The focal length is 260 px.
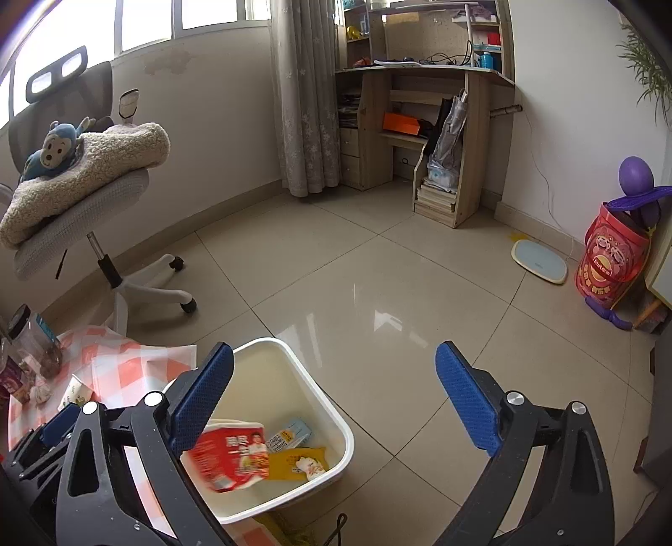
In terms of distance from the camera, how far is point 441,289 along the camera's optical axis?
0.793m

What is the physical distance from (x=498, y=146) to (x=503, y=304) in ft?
2.640

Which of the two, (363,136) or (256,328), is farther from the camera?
(363,136)

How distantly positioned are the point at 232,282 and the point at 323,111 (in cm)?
93.1

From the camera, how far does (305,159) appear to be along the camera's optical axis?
1.219 m

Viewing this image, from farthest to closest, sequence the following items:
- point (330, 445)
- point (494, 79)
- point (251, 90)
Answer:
point (251, 90) → point (494, 79) → point (330, 445)

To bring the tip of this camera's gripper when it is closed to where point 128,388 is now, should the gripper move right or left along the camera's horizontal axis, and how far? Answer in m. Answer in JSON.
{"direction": "left", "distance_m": 0.340}

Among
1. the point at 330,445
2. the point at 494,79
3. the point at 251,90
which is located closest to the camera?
the point at 330,445

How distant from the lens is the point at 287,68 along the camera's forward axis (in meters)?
0.882

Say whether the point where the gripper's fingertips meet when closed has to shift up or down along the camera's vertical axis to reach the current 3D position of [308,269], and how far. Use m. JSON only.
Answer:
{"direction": "up", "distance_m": 0.058}

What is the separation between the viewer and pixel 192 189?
1.152m

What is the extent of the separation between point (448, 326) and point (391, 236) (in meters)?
0.490

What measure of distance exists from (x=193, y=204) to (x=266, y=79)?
2.619 feet

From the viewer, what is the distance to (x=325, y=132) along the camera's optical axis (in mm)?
1192

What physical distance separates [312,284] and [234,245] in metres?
0.466

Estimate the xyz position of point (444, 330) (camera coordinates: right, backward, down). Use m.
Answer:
(0.303, -0.671, 0.155)

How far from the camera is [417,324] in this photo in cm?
69.7

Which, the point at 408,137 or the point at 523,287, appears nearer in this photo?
the point at 523,287

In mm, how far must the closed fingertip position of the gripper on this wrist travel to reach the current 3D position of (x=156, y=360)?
416

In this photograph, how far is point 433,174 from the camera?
3.453 feet

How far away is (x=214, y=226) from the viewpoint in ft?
4.134

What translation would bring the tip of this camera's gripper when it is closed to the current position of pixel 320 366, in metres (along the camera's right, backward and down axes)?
(-0.040, -0.492, 0.193)

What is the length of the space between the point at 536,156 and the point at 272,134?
1363 mm

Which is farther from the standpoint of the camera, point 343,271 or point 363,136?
point 363,136

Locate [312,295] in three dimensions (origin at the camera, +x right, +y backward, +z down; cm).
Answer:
(-7.4, -82.0, 6.5)

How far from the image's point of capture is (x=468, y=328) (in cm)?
66.3

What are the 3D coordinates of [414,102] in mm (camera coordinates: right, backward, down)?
(426, -1133, -937)
